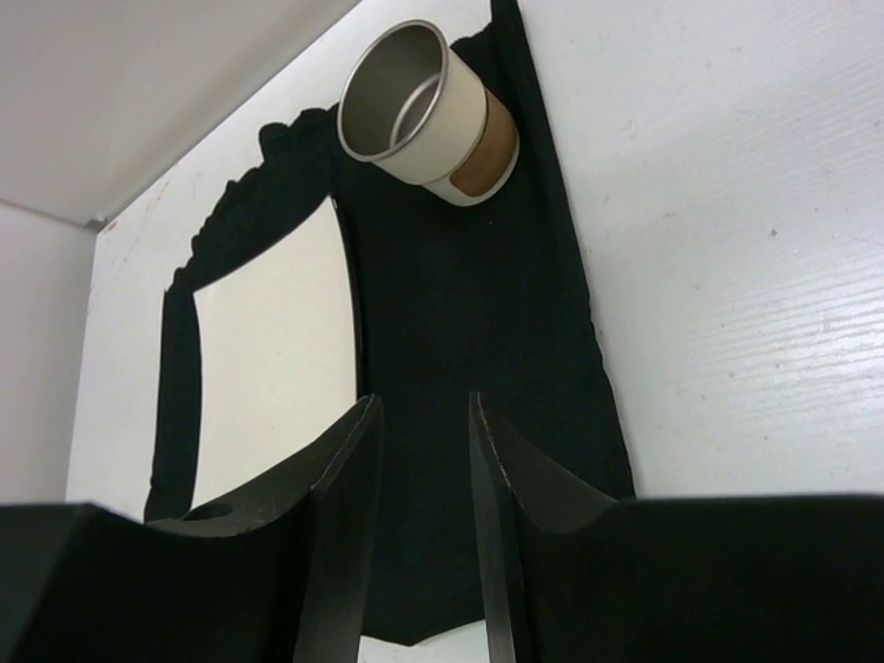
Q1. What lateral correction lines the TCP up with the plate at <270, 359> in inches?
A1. 5.0 inches to the left.

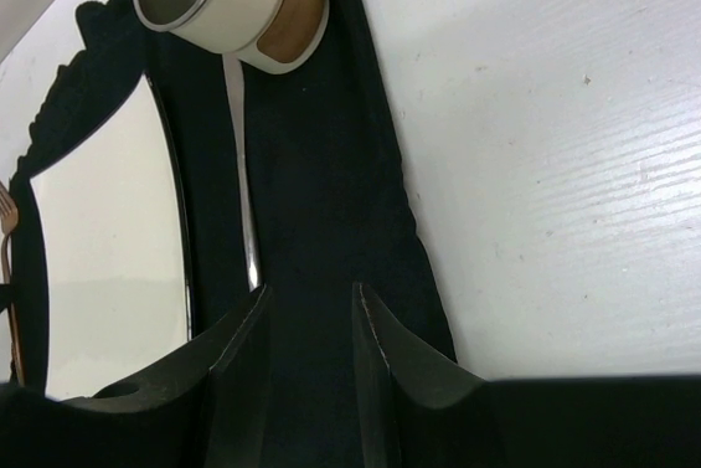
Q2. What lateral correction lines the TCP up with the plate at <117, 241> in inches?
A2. 6.0 inches to the left.

